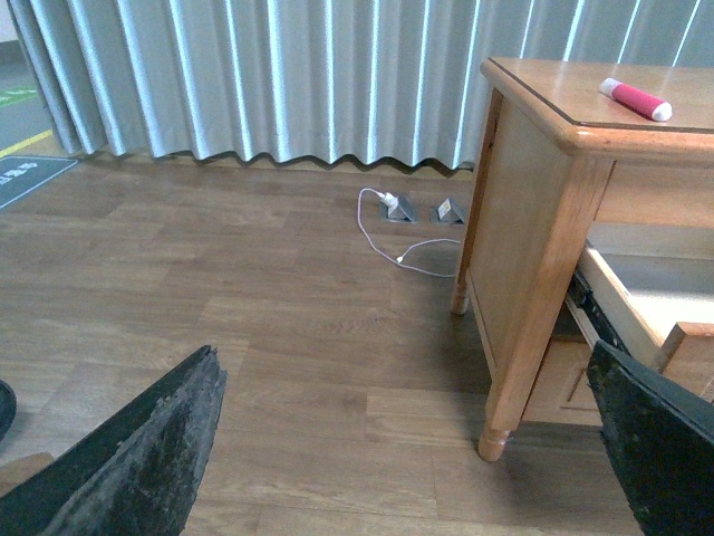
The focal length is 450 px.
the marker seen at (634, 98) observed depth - 42.9 cm
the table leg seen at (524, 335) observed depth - 52.3 cm
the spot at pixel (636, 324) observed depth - 37.2 cm
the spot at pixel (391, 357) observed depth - 88.6 cm
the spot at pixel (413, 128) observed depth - 162.0 cm
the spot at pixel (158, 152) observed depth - 171.2 cm
